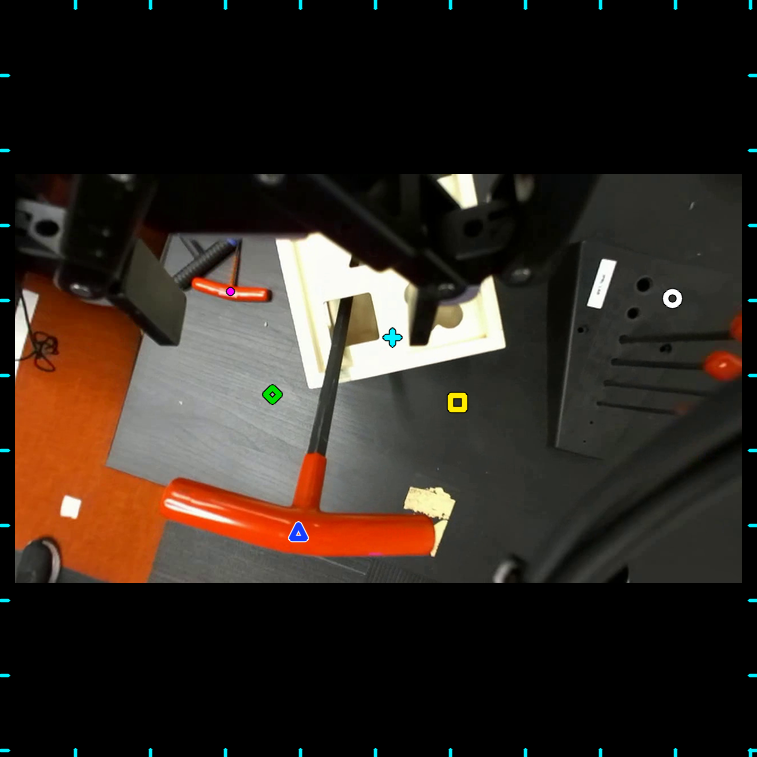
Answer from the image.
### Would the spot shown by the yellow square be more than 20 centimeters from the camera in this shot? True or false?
true

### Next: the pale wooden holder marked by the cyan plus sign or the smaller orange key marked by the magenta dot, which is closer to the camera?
pale wooden holder

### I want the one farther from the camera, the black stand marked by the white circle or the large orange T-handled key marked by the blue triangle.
black stand

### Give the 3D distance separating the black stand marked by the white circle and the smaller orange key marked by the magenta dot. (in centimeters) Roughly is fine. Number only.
41

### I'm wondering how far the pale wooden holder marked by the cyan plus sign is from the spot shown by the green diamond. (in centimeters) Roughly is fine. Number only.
19

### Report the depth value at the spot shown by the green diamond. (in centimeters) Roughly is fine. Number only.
43

